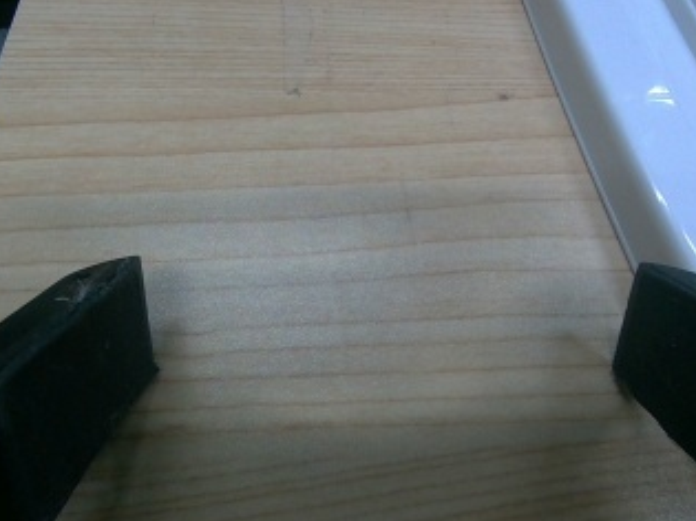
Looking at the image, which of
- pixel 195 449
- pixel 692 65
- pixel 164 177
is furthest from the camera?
pixel 692 65

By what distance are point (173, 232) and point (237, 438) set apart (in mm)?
47

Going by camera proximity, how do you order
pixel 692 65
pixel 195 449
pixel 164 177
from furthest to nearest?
pixel 692 65, pixel 164 177, pixel 195 449

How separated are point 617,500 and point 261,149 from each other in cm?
10.3

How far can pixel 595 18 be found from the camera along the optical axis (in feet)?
0.453

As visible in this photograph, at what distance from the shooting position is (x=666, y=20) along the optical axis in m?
0.139

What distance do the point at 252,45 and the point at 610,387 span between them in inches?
4.73

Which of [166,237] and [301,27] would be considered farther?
[301,27]

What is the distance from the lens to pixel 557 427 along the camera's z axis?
9.1 centimetres

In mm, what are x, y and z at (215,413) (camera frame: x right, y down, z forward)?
(-25, 29, 90)

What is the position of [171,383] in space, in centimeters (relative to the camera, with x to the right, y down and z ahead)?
(-3.4, 2.4, 9.2)

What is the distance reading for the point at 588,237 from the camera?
10.9 cm

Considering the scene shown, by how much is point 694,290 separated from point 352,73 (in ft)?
0.303

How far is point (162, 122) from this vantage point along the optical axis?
0.118 m

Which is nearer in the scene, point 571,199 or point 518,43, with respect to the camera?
point 571,199

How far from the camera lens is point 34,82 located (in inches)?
4.81

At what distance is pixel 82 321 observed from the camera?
64mm

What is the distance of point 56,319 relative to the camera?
0.202 feet

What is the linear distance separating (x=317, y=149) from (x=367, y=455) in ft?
0.230

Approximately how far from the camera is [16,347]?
0.056m

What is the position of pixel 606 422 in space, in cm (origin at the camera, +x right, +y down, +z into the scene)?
(4.9, 3.1, 9.2)

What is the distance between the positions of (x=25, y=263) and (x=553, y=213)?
0.118 meters

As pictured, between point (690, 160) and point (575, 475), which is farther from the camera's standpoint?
point (690, 160)
